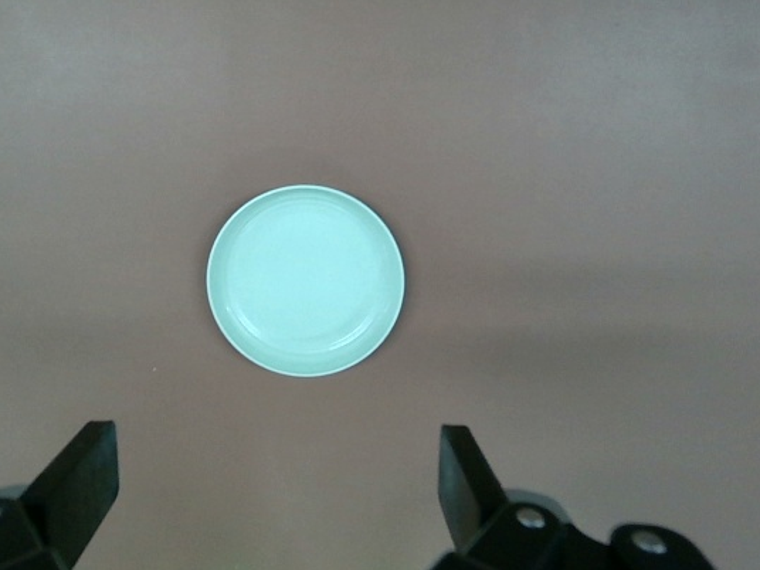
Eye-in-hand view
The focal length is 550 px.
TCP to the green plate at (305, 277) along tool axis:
405 millimetres.
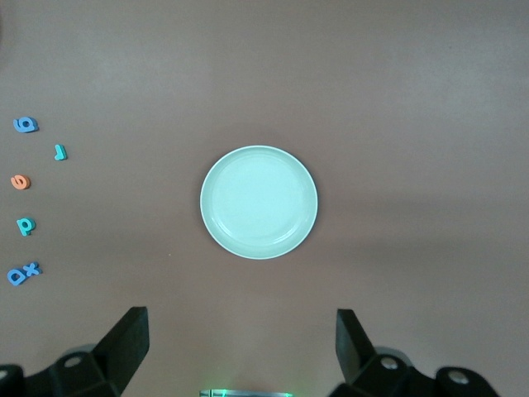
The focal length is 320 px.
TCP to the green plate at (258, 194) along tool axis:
397 millimetres.
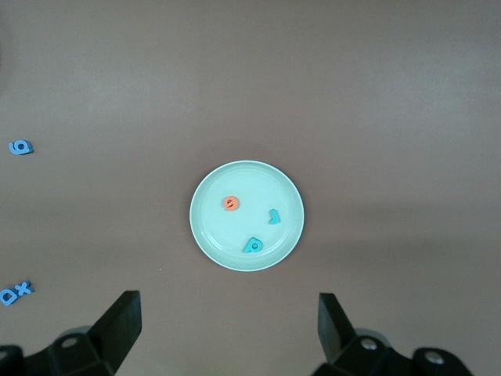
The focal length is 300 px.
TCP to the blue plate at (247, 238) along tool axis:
382 millimetres.
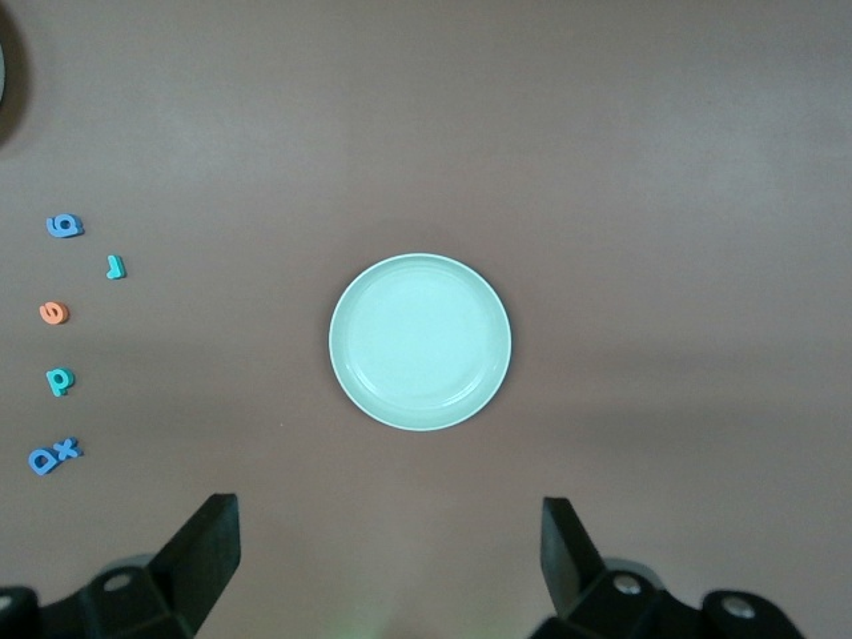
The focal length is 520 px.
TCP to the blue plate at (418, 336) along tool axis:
417 millimetres.
